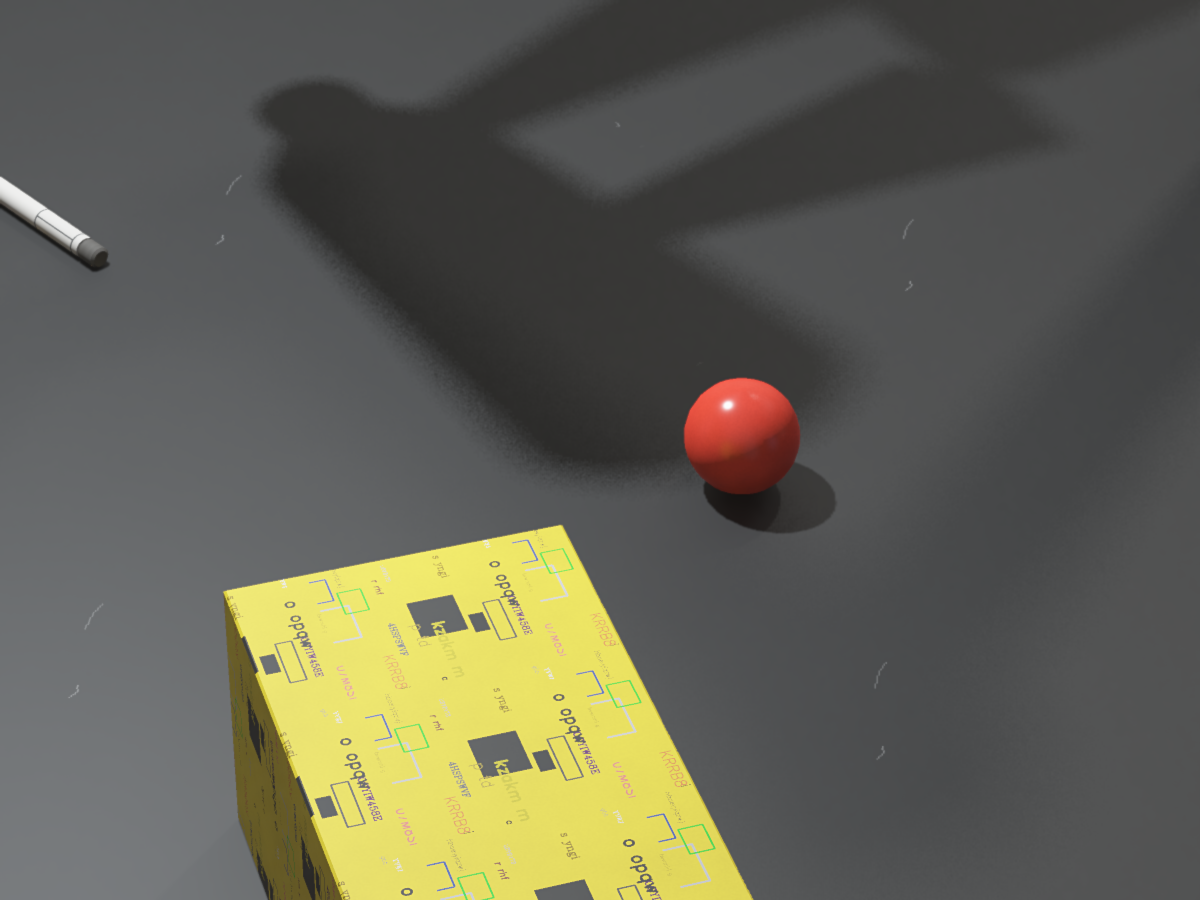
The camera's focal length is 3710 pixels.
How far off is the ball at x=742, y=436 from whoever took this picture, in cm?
135 centimeters.
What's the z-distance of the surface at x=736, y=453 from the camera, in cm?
135 centimeters.
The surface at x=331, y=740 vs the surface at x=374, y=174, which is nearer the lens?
The surface at x=331, y=740.
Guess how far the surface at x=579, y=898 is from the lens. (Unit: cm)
107 centimeters.
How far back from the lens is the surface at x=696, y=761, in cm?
126 centimeters.
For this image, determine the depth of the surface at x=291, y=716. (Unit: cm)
113 centimeters.
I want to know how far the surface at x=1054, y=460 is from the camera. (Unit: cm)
140 centimeters.
